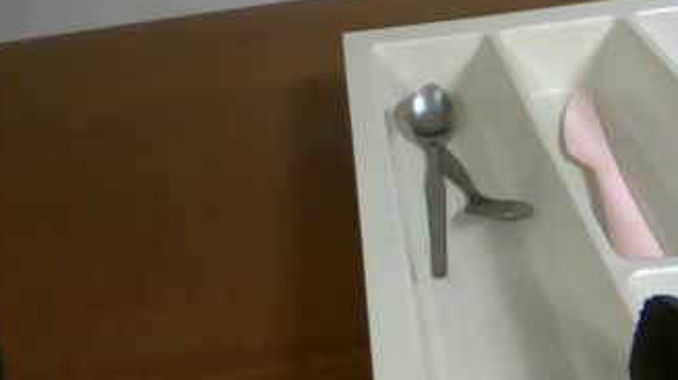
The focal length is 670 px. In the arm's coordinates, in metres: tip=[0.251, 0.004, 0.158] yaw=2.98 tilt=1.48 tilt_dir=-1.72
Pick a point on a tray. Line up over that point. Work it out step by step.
Tray: pixel (505, 335)
Where the gripper would land: below the image
Error right in the image ≈ 0.059 m
Error up in the image ≈ 0.132 m
Image right, in the arm's axes = (cos(yaw), sin(yaw)) = (cos(2.98), sin(2.98)) = (-0.987, 0.161)
Image up, in the arm's axes = (-sin(yaw), cos(yaw)) = (-0.161, -0.987)
Move = error right × image right + error up × image up = 0.059 × (-0.987, 0.161) + 0.132 × (-0.161, -0.987) = (-0.079, -0.121) m
New position = tip + move = (0.251, 0.004) + (-0.079, -0.121) = (0.172, -0.117) m
Distance to move = √((-0.079)² + (-0.121)²) = 0.145 m
Lined up before moving (within 0.02 m)? 0.145 ≥ 0.02, so no
